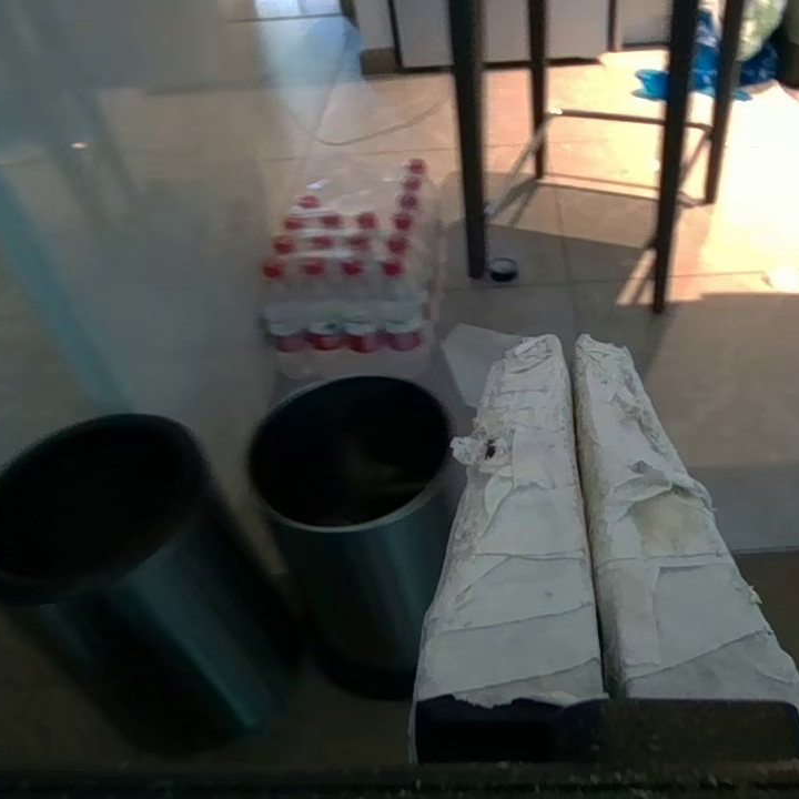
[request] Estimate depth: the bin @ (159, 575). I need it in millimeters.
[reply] 600 mm
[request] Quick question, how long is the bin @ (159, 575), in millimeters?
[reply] 361 mm
